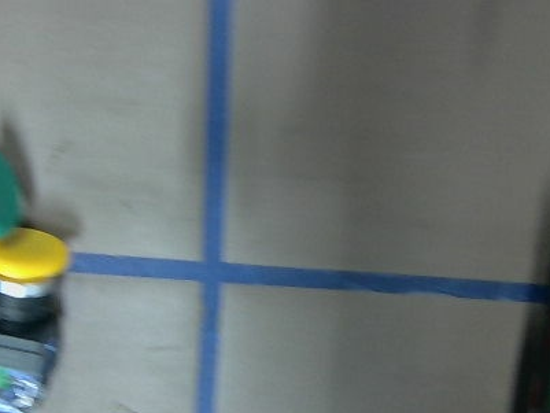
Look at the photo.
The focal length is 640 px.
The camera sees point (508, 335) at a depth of 30.5cm.
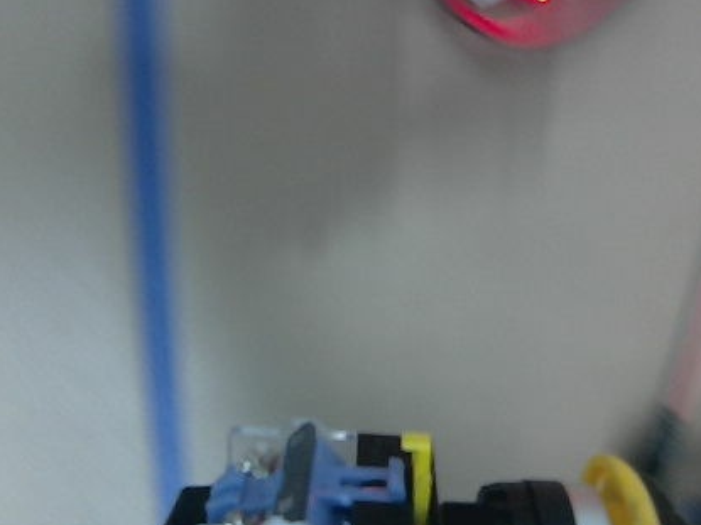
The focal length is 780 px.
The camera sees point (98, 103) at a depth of 20.1cm.
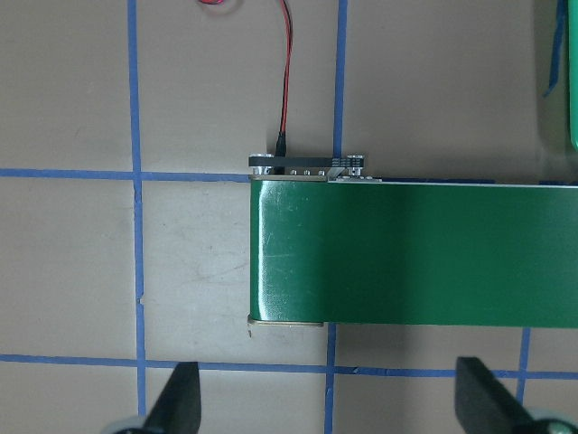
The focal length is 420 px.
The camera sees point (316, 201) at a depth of 43.0cm.
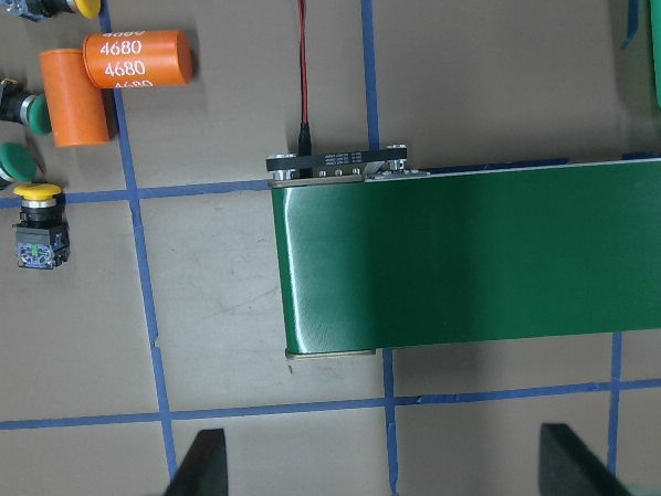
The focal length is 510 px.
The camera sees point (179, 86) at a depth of 48.9cm.
